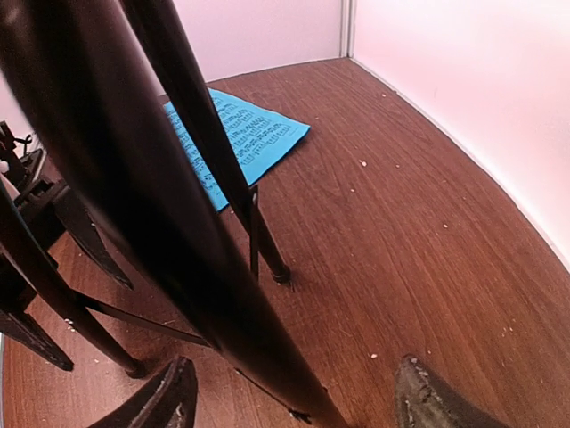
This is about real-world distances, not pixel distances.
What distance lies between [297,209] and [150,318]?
20.3 cm

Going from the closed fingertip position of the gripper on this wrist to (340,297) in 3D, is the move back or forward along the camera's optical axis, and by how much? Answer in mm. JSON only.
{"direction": "forward", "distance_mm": 186}

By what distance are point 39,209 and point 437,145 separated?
0.492 m

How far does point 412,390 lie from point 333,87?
1.827 feet

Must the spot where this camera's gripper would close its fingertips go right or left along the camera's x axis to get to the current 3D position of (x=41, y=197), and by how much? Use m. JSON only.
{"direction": "left", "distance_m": 0.173}

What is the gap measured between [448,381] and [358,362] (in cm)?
8.7

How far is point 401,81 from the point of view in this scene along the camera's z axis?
542 millimetres

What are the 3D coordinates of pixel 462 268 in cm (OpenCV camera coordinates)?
(18.8, 6.1, 28.8)

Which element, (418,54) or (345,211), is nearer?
(345,211)

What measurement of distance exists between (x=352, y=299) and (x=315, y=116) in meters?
0.314

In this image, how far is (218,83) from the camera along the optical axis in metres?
0.579

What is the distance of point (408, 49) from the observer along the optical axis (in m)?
0.489

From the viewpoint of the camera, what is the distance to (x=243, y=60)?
624 mm

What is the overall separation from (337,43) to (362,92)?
0.243m

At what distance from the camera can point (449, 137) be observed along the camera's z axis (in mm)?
440

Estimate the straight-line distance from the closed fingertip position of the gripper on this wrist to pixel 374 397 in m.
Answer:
0.174

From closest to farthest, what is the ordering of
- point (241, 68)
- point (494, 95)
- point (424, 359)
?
point (424, 359) → point (494, 95) → point (241, 68)

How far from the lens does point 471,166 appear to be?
0.394m

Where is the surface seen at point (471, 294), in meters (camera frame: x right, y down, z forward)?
(0.189, 0.086, 0.267)

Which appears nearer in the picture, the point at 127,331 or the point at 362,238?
the point at 127,331

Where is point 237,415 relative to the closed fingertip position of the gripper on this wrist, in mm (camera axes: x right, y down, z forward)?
(-45, 114, 117)

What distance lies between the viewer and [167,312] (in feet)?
0.889

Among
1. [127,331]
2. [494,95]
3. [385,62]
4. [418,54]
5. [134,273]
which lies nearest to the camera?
[127,331]

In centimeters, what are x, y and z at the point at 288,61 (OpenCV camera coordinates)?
(-0.3, -36.0, 66.5)

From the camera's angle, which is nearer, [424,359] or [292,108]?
[424,359]

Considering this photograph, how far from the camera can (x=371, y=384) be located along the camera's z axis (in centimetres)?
22.2

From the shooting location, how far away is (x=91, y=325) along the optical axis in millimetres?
128
